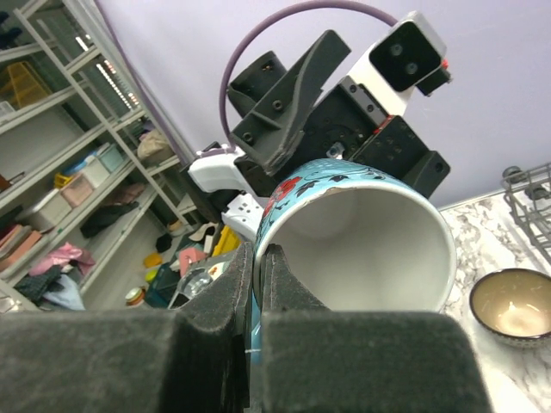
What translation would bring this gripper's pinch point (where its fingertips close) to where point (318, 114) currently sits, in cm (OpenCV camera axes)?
(3.6, -9.0, 10.3)

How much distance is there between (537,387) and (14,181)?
7.937 ft

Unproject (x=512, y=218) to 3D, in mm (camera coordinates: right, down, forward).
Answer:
(438, 17, 623)

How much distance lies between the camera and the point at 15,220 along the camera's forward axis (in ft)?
6.193

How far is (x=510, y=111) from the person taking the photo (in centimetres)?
63.2

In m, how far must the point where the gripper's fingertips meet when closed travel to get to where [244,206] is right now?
0.458

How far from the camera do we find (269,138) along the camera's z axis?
0.669ft

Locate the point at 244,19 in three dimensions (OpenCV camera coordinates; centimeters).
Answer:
(-6.1, -34.0, 60.0)

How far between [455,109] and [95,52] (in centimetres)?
240.7

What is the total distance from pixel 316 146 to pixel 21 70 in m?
2.615

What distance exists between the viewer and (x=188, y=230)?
2891 millimetres

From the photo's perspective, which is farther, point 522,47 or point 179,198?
point 179,198

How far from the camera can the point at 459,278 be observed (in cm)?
58.3

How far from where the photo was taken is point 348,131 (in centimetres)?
26.0

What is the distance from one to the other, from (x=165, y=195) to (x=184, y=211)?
0.781 ft

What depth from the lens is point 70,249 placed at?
194.2cm

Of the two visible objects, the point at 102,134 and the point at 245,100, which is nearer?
the point at 245,100

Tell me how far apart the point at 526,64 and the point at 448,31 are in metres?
0.152

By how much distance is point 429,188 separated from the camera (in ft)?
0.819

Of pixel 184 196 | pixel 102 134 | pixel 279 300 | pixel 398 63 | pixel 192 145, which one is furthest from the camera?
pixel 184 196

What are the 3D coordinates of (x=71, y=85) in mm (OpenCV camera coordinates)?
(-1382, -827, 2235)

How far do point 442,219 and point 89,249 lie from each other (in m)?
2.643

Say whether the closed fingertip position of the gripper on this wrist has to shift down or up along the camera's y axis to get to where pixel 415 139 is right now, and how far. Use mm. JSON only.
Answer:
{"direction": "up", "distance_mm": 73}

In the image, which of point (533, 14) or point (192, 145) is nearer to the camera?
point (533, 14)

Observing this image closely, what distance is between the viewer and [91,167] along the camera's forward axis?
7.664 ft

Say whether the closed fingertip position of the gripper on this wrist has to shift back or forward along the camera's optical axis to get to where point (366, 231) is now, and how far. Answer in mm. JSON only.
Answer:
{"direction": "forward", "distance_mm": 44}

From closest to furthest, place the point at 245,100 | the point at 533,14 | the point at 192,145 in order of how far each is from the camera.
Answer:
1. the point at 245,100
2. the point at 533,14
3. the point at 192,145
